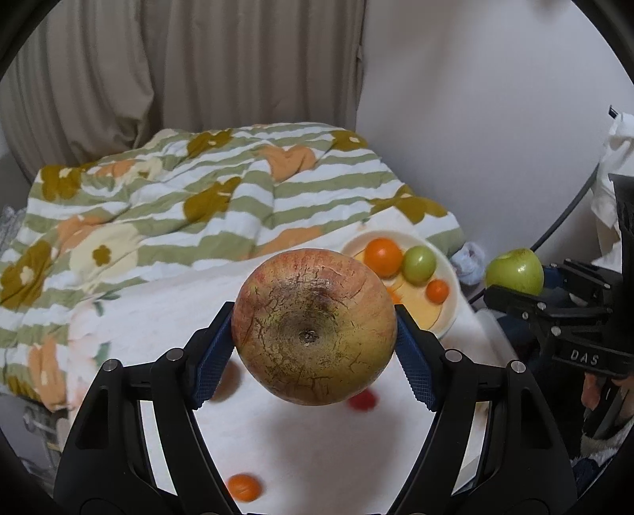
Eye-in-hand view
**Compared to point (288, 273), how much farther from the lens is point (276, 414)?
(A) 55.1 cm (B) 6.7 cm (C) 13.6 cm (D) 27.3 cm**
C

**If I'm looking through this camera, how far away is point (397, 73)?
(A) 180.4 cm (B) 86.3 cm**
B

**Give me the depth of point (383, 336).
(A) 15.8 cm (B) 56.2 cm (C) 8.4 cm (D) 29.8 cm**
C

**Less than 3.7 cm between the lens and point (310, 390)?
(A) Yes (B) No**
B

